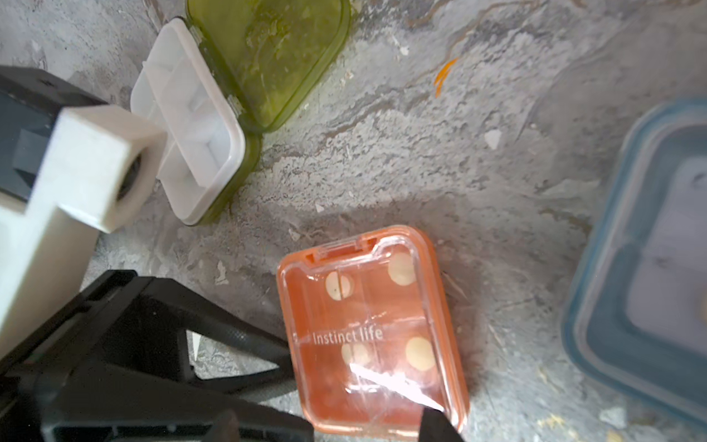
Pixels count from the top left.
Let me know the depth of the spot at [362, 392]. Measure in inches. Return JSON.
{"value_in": 5.7}

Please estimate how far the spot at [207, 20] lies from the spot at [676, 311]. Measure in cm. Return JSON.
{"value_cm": 22.9}

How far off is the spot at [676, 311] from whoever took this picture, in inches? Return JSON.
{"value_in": 4.2}

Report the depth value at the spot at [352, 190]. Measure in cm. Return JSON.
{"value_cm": 16.1}

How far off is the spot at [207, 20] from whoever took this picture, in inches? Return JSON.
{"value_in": 7.9}

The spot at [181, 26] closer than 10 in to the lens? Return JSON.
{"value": true}

